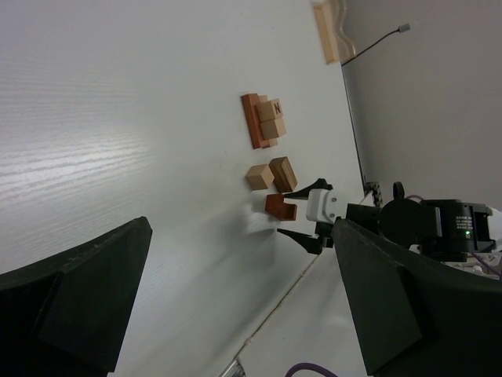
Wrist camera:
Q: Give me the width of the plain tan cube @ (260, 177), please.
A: approx. 4.0cm
